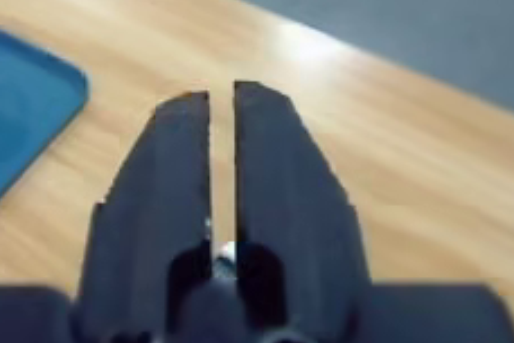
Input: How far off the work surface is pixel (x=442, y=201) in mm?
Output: 0 millimeters.
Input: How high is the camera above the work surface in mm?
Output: 525 millimeters.
